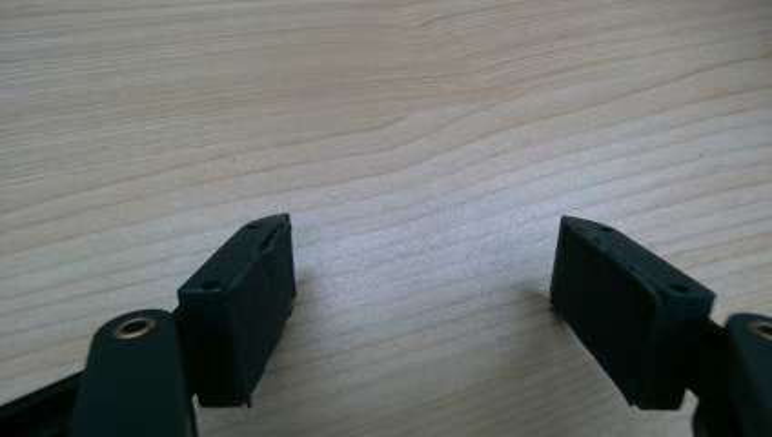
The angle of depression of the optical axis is 61 deg.
